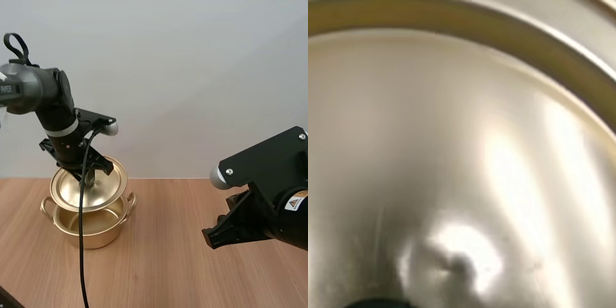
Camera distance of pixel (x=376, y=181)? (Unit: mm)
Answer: 146
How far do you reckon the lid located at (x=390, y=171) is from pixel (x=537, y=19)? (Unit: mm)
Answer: 49
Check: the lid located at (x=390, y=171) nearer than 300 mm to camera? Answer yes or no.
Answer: Yes
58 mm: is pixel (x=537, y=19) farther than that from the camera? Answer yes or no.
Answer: Yes
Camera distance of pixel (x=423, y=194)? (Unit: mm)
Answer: 146
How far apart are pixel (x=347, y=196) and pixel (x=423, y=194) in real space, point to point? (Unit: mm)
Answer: 18
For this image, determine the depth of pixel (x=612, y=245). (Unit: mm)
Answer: 145
